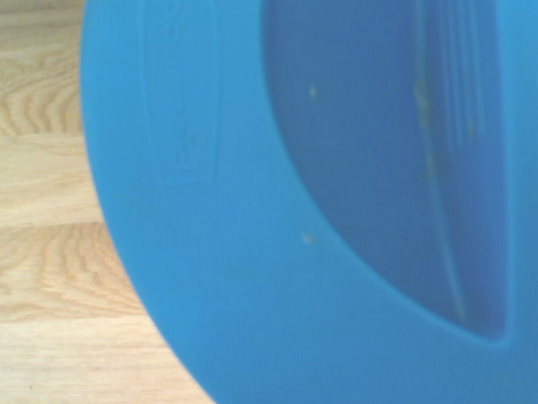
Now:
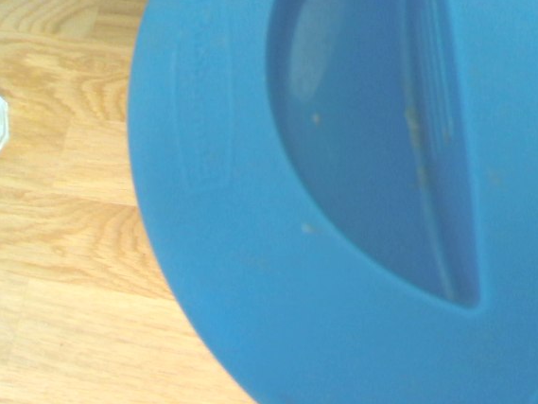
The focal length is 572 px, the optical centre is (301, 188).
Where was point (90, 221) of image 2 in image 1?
[28, 250]
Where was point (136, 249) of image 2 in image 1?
[86, 269]
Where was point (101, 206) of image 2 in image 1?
[37, 231]
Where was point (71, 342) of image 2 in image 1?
[40, 382]
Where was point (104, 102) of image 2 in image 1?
[12, 116]
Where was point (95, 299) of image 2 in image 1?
[54, 332]
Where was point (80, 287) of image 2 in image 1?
[36, 322]
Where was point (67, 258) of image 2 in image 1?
[13, 295]
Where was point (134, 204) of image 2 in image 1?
[73, 220]
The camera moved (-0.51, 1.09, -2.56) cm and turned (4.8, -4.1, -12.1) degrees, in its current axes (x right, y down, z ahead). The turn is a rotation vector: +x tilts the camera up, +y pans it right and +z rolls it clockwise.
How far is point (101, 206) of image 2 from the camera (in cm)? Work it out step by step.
In image 1: (37, 231)
Lens distortion: small
With the camera's turn undone = (37, 231) rotated by (-4.8, 4.1, 12.1) degrees = (76, 226)
Parallax in x = 76 - 101 = -25 px
Pixels from centre = 76 - 301 = -225 px
Depth = (focal length * move right - pixels from centre * move ahead) / parallax = (572 * (-0.51) - (-225) * (-2.56)) / (-25) = (-291.72 - 576) / (-25) = -867.72 / (-25) = 34.7 cm
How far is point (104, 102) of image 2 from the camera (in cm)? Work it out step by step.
In image 1: (12, 116)
Lens distortion: small
With the camera's turn undone = (12, 116) rotated by (-4.8, 4.1, 12.1) degrees = (80, 113)
Parallax in x = 80 - 104 = -24 px
Pixels from centre = 80 - 301 = -221 px
Depth = (focal length * move right - pixels from centre * move ahead) / parallax = (572 * (-0.51) - (-221) * (-2.56)) / (-24) = (-291.72 - 565.76) / (-24) = -857.48 / (-24) = 35.7 cm
